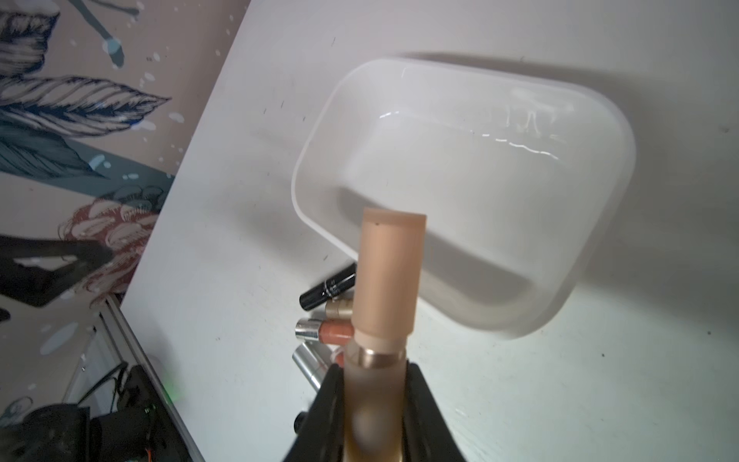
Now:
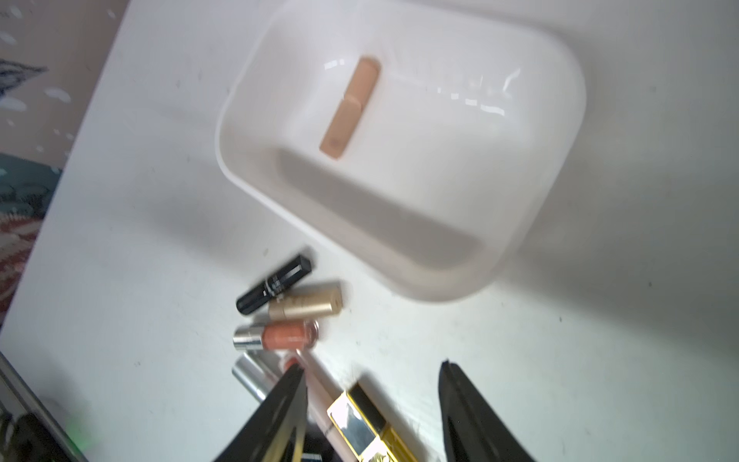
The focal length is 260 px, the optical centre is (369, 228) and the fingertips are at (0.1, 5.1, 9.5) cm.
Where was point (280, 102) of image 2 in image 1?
[342, 149]
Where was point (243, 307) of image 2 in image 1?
[304, 303]
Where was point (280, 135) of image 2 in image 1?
[340, 176]
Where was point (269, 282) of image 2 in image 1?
[327, 284]
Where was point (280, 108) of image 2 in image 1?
[343, 153]
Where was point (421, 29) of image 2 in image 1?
[469, 88]
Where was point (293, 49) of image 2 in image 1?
[356, 106]
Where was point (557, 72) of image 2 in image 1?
[605, 126]
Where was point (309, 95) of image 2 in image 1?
[367, 140]
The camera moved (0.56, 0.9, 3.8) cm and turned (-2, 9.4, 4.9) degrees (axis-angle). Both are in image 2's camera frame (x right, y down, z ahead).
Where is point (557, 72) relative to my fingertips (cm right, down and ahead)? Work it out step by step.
In image 1: (605, 126)
Lens distortion: small
With the camera's turn undone = (605, 126) rotated by (2, -9.4, -4.9) degrees = (531, 112)
Shift in y = 112 − 72 = 40 px
Pixels from centre = 112 − 228 = -116 px
Depth = (focal length × move down − pixels from centre × move ahead) / shift = (260 × 0.9 − (-116) × 3.8) / 40 = (234 − (-440.8)) / 40 = 674.8 / 40 = 16.9 cm
Right of the camera ≈ 12.3 cm
Down from the camera ≈ -9.5 cm
Offset = (right, down, depth) − fingertips = (12.3, -9.5, 16.9) − (0.1, 5.1, 9.5) = (12.2, -14.6, 7.4) cm
Between the fingers? no
